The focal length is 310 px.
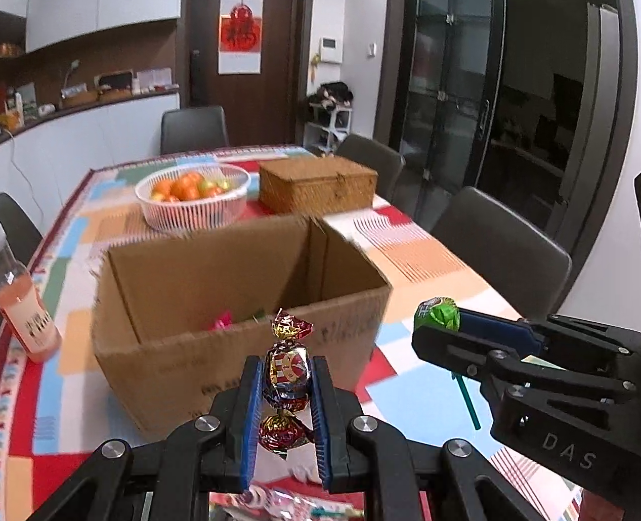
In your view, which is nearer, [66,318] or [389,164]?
[66,318]

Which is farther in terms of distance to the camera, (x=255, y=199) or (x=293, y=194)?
(x=255, y=199)

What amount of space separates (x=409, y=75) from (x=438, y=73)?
10.31 inches

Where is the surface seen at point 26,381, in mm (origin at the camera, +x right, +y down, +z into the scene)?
(-377, 149, 243)

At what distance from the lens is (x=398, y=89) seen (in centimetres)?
179.6

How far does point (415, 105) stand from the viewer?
5.779 ft

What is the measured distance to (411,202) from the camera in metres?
2.010

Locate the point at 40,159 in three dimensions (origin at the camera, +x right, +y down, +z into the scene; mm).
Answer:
(-1579, -644, 1182)

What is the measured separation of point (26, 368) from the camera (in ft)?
0.841

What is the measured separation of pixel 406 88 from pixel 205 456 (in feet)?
7.078

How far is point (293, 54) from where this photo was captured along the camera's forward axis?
84.11 inches

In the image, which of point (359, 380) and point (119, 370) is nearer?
point (119, 370)

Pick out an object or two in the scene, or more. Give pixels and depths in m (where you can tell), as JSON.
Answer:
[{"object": "white fruit basket", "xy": [193, 196], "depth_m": 0.569}, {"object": "pink drink bottle", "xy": [17, 297], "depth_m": 0.231}, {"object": "pink wrapper", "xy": [222, 320]}, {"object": "pink packet", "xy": [304, 512], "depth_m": 0.204}, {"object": "wicker box", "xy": [318, 188], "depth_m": 0.653}, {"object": "open cardboard box", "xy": [239, 347], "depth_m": 0.202}]

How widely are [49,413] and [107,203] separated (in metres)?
0.634

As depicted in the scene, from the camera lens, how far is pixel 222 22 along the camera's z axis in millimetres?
1770

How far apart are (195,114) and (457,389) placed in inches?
70.62

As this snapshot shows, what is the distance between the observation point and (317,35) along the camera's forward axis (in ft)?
6.490

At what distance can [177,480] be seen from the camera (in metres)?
0.052
